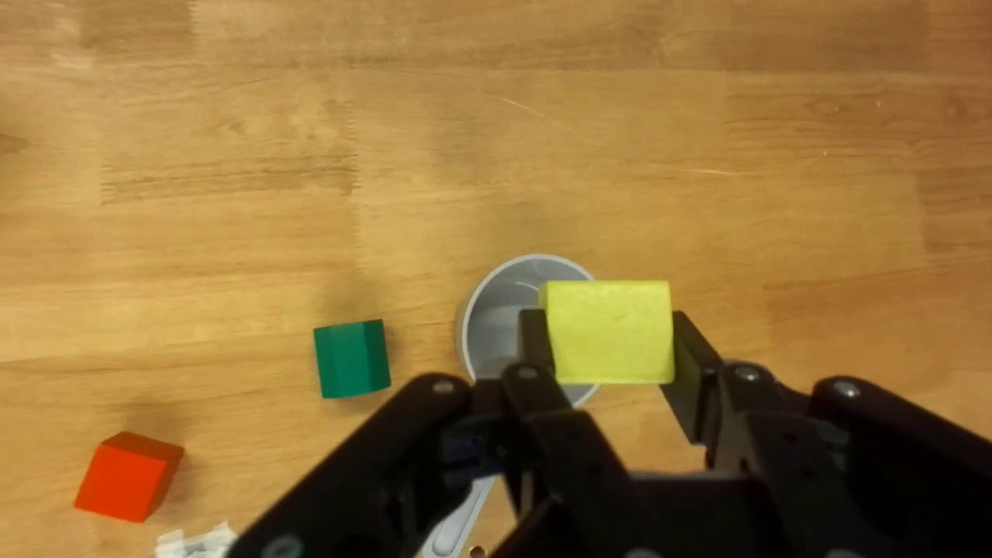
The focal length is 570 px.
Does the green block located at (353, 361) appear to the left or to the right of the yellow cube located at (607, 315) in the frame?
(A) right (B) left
(B)

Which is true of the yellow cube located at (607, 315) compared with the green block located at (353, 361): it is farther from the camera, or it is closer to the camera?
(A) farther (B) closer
(B)

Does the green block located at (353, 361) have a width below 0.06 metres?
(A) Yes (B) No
(A)

